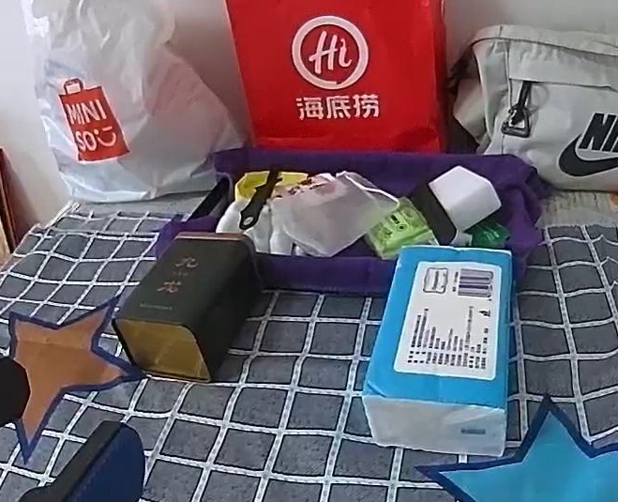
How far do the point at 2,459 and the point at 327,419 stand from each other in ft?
0.893

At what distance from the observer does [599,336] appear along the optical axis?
1.359 feet

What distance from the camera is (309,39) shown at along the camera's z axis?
60.9 cm

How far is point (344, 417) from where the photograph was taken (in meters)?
0.403

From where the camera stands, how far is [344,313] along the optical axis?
0.492m

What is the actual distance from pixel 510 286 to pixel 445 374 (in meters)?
0.102

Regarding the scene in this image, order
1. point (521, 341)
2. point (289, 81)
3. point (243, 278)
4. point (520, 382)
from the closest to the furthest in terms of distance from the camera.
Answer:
point (520, 382) < point (521, 341) < point (243, 278) < point (289, 81)

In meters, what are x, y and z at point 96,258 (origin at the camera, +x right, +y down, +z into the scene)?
(-0.244, 0.008, 0.630)

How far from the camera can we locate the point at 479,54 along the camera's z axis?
59.2 centimetres

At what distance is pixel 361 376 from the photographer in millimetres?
429

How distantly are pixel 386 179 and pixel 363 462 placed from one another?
366 millimetres

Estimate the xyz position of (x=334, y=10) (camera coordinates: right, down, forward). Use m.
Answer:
(0.022, -0.257, 0.582)

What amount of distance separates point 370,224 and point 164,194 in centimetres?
30.3

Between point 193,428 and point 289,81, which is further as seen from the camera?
point 289,81

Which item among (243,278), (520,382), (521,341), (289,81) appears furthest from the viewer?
(289,81)

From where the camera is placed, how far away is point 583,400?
37.3cm

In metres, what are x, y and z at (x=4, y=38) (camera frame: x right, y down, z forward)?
(-0.521, -0.351, 0.828)

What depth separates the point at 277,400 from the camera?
423 mm

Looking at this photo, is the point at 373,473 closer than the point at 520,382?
Yes

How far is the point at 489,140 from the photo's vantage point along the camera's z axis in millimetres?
644

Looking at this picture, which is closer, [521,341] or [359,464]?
[359,464]

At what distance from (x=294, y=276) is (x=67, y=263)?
0.292 m

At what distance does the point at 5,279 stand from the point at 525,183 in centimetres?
58.9
